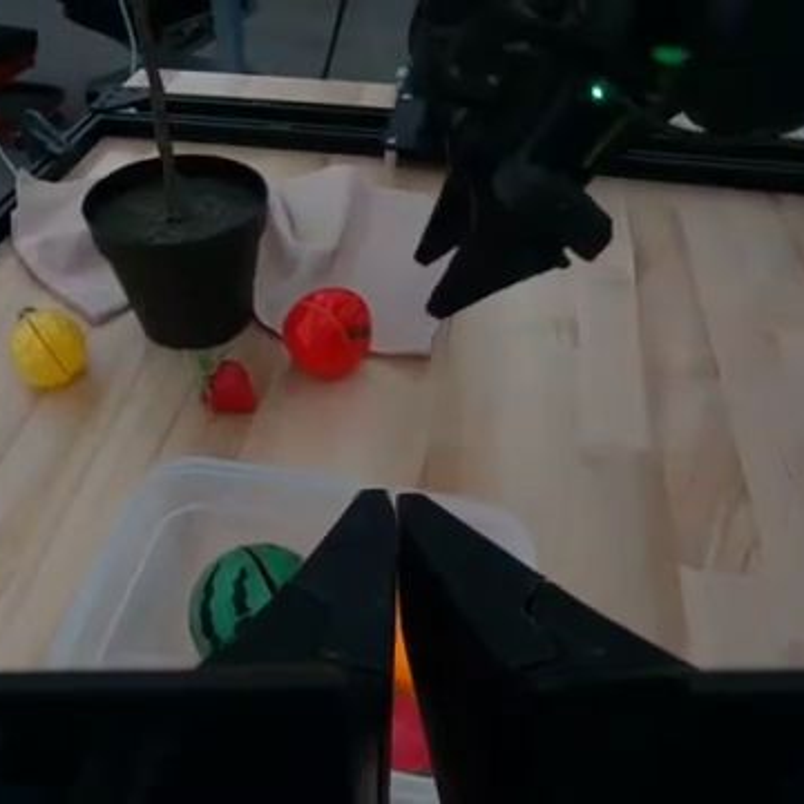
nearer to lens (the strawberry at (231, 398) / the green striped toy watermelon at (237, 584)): The green striped toy watermelon
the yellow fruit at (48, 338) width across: 1.8 in
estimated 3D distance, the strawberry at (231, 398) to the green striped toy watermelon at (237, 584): 6.6 in
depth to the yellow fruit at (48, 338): 18.4 in
